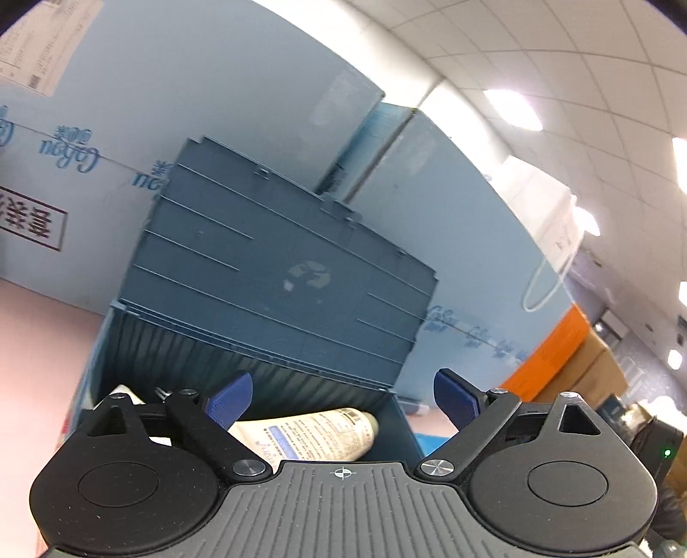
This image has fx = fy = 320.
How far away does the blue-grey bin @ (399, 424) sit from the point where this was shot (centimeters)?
Close to 22.7 cm.
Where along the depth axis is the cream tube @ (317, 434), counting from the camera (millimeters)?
Approximately 191 mm.
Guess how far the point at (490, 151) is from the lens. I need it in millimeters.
Roughly 3872 mm from the viewpoint.
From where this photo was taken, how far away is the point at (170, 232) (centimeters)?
Roughly 14.8 cm from the viewpoint.
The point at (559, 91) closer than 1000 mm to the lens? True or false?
false
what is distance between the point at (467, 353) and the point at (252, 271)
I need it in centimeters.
Somewhere around 32.1 cm.
